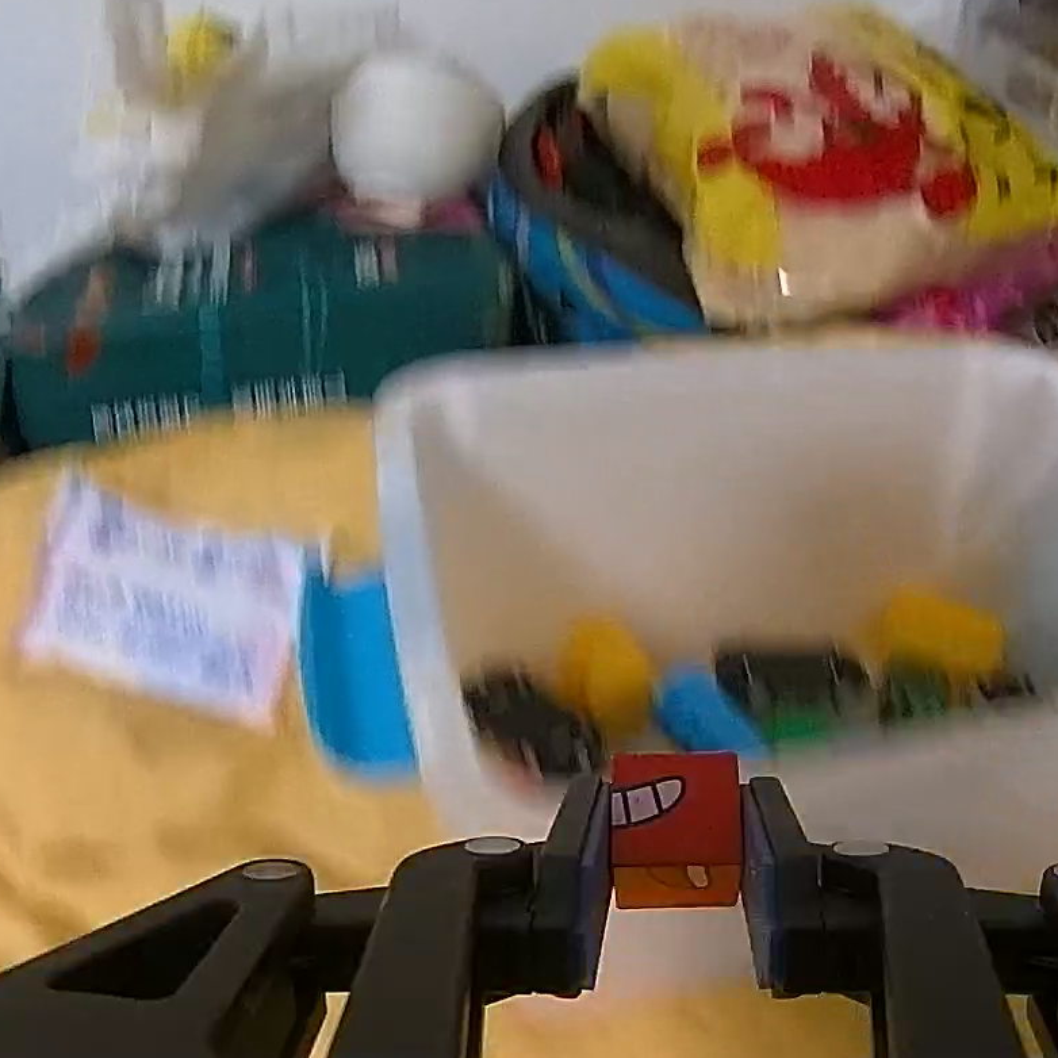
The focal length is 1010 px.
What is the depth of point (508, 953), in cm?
9.9
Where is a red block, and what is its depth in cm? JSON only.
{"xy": [677, 828], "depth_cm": 14.0}
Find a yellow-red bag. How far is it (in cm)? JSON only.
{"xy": [853, 183], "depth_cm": 42.8}
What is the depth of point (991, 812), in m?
0.272
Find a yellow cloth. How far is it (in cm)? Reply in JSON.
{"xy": [41, 805], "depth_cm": 30.1}
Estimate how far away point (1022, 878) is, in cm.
32.7
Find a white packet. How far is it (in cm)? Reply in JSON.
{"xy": [163, 623], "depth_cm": 35.9}
